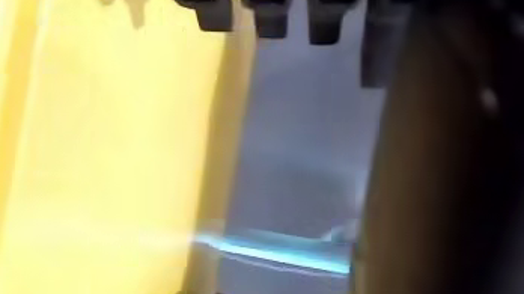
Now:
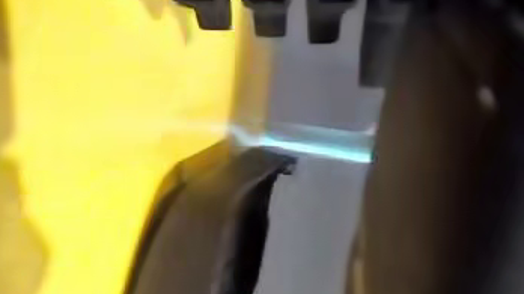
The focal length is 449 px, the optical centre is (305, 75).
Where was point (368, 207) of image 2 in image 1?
on the gripper
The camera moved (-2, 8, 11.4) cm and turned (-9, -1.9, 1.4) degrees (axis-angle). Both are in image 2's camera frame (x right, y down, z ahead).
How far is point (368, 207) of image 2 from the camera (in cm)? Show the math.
Match in image 1: it moves with the camera, so can't triangulate
Estimated depth ≈ 7.8 cm
